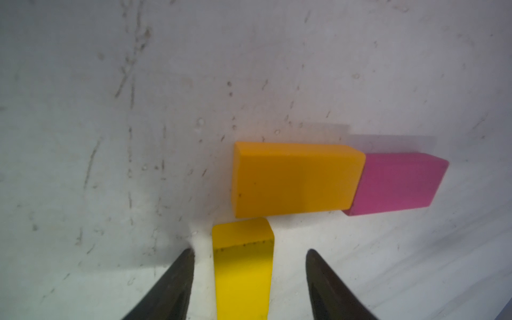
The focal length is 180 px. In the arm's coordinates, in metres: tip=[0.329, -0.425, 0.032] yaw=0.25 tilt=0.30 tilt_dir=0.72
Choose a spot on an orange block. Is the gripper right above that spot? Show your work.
Orange block: pixel (294, 180)
Going straight down, the gripper lands at: (252, 259)
Offset right in the picture ≈ 0.016 m
Offset up in the picture ≈ 0.044 m
Picture right, in the arm's axes = (cos(yaw), sin(yaw)) = (cos(0.25), sin(0.25)) = (0.969, 0.247)
Picture up, in the arm's axes = (-sin(yaw), cos(yaw)) = (-0.247, 0.969)
Move = offset right × picture right + offset up × picture up = 0.016 × (0.969, 0.247) + 0.044 × (-0.247, 0.969) = (0.005, 0.047) m
Target = tip + move = (0.329, -0.425) + (0.005, 0.047) = (0.334, -0.378) m
Length of the move = √(0.005² + 0.047²) = 0.047 m
Lined up (within 0.02 m)? 0.047 ≥ 0.02, so no
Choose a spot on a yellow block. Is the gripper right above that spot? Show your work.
Yellow block: pixel (242, 277)
Going straight down, the gripper lands at: (252, 259)
Offset right in the picture ≈ -0.007 m
Offset up in the picture ≈ -0.002 m
Picture right, in the arm's axes = (cos(yaw), sin(yaw)) = (cos(0.25), sin(0.25)) = (0.969, 0.247)
Picture up, in the arm's axes = (-sin(yaw), cos(yaw)) = (-0.247, 0.969)
Move = offset right × picture right + offset up × picture up = -0.007 × (0.969, 0.247) + (-0.002) × (-0.247, 0.969) = (-0.006, -0.004) m
Target = tip + move = (0.329, -0.425) + (-0.006, -0.004) = (0.323, -0.429) m
Length of the move = √((-0.006)² + (-0.004)²) = 0.007 m
Lined up (within 0.02 m)? 0.007 < 0.02, so yes
